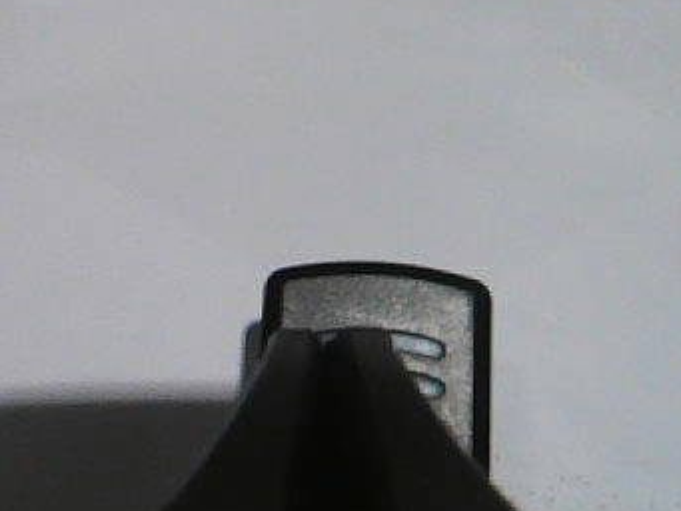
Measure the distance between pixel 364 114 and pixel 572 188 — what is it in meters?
0.049

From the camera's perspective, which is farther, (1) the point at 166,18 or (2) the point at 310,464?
(1) the point at 166,18

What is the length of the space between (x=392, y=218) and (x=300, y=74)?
1.51 inches

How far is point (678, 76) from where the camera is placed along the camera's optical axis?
224mm

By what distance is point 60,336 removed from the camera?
204 mm

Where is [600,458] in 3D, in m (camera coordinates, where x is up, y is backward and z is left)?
(-0.040, -0.203, -0.051)

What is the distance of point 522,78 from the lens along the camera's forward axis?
224mm

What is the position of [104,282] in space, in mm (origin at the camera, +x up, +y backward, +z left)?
(-6, -207, 49)

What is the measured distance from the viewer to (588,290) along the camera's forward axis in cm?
21.2

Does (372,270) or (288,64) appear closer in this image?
(372,270)

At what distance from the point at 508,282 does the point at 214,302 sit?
0.205ft

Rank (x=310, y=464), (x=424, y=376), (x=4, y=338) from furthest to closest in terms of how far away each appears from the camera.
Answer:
(x=4, y=338)
(x=424, y=376)
(x=310, y=464)

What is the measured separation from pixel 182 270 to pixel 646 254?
9.8 cm

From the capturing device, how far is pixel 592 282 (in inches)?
8.37

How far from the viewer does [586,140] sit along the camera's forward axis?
22.1 centimetres

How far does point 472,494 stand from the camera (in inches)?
3.34

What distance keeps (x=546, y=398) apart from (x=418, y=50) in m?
0.081

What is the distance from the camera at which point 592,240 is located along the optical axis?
0.215m

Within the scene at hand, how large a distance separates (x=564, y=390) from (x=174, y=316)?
0.081 m

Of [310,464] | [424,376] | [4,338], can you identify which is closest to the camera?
[310,464]

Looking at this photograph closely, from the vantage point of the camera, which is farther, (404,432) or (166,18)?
(166,18)

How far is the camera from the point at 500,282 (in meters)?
0.214

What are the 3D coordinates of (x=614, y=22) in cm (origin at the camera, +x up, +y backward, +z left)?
(5.4, -22.9, -6.4)
